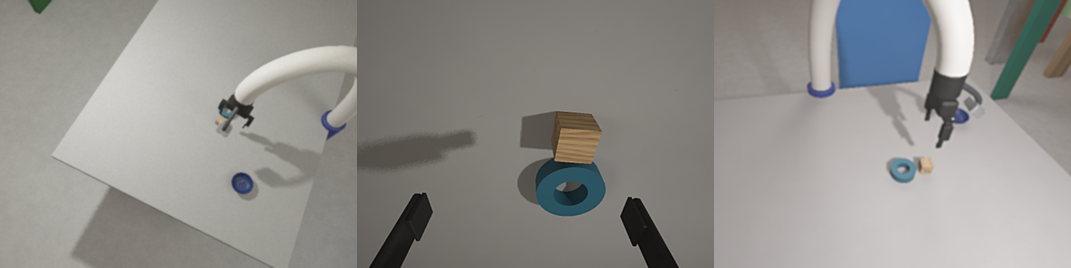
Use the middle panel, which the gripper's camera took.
What's the depth to the cube at (575, 137)? I need it in cm.
Answer:
15.2 cm
Quick sanity check: the point at (659, 17) more than 25 cm out from the camera?
Answer:
no
Give me the range from the camera to the point at (612, 92). I need it in cm.
Answer:
16.7 cm
Give me the depth of the point at (379, 5). I need it in cm.
Answer:
13.3 cm
What's the camera depth reading for the point at (601, 0)? I need it in cm.
Answer:
13.7 cm
I'd like to know the distance between the point at (601, 0) and the cube at (575, 137). I need it in cm.
Answer:
8.6 cm
